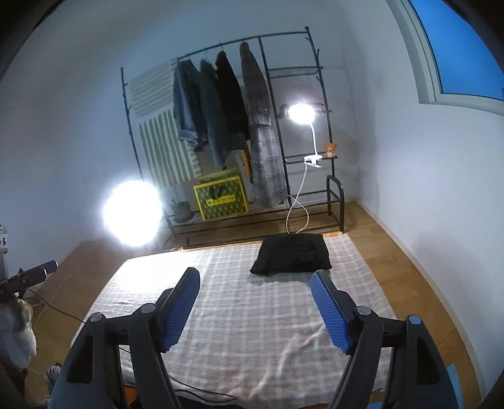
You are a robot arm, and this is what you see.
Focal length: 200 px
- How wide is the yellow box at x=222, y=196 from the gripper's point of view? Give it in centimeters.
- Somewhere near 32.4 cm.
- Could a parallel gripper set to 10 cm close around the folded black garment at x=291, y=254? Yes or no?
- No
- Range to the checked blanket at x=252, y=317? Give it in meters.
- Somewhere near 0.464 m.
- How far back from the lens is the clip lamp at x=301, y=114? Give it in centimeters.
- The camera is 89.5 cm from the clip lamp at x=301, y=114.
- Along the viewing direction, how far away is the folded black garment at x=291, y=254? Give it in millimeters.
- That's 624 mm.
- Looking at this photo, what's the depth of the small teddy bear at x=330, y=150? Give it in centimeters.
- The camera is 111.9 cm from the small teddy bear at x=330, y=150.
